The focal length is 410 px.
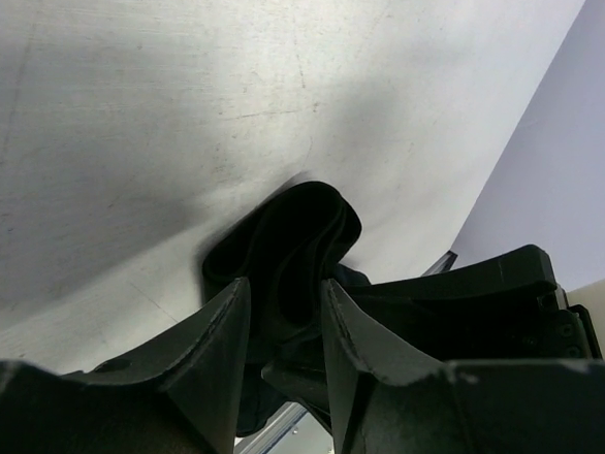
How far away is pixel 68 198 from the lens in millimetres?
116

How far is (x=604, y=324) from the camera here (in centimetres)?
16.1

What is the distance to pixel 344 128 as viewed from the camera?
0.219 m

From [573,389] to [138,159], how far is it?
125mm

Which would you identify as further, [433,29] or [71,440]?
[433,29]

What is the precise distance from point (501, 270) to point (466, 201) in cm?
48.6

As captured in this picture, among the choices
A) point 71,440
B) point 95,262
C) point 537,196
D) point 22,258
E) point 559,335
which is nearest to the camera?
point 71,440

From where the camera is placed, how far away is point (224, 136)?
0.152 meters

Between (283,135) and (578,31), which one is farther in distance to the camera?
(578,31)

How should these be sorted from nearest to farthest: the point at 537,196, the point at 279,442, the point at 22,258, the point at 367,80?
the point at 22,258 → the point at 367,80 → the point at 279,442 → the point at 537,196

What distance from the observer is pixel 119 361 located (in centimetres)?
7.5

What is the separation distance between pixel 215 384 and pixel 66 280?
0.240 ft

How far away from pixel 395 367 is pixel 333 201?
0.460 ft

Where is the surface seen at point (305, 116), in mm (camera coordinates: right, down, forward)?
(1, -50, 185)

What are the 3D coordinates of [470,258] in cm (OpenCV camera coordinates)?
(33.8, 6.3, 81.5)

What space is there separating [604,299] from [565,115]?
59.9 centimetres

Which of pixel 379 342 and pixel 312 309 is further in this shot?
pixel 312 309

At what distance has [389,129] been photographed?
0.874 feet

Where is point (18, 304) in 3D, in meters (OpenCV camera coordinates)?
(-0.086, 0.023, 0.120)

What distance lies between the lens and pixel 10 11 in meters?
0.085

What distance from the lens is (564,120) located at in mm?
648

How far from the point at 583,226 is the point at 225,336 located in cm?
75.6

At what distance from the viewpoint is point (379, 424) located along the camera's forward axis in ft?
0.171
